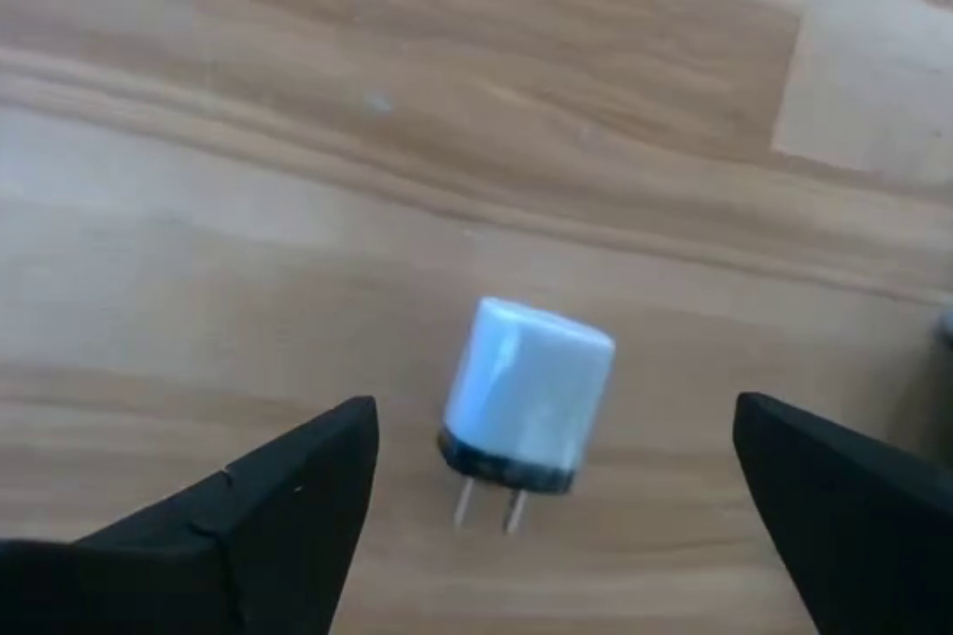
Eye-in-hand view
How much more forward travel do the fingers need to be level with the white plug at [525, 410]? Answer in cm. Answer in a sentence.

The approach depth from the fingertips to the white plug at [525, 410] is about 0.8 cm.

